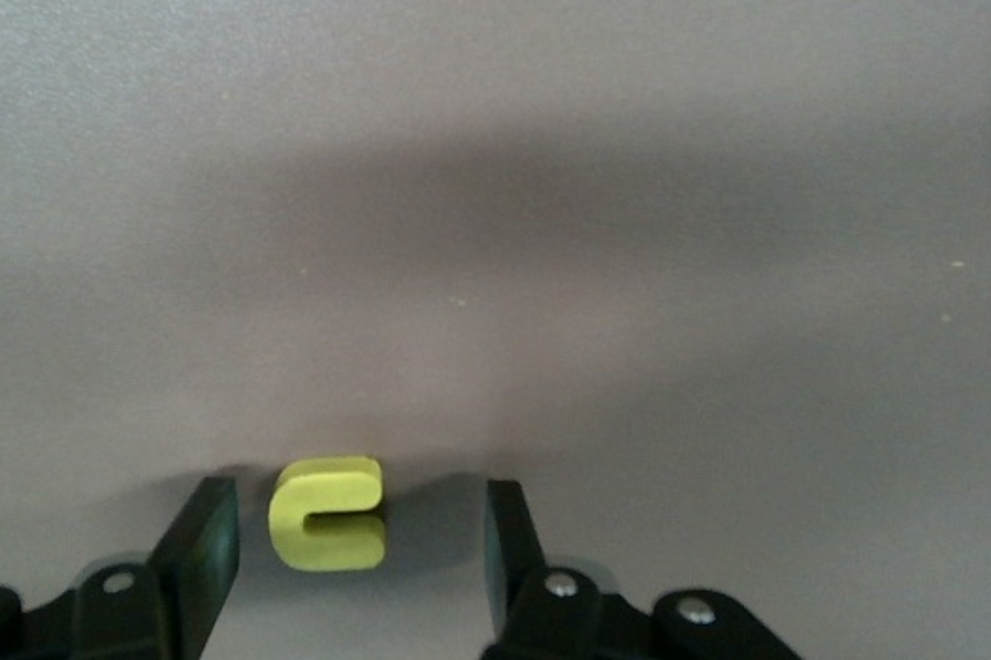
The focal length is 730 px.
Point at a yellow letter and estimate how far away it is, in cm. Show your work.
Position in the image: (315, 534)
Opposite edges: (322, 458), (329, 571)
Size in pixels = sqrt((329 - 322)**2 + (571 - 458)**2) = 113 px
Physical size ~ 2.4 cm
Depth = focal length * physical size / size in pixels = 730 * 2.4 / 113 = 15.5 cm
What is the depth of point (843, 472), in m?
0.16
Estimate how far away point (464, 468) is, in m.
0.16
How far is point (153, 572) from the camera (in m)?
0.12
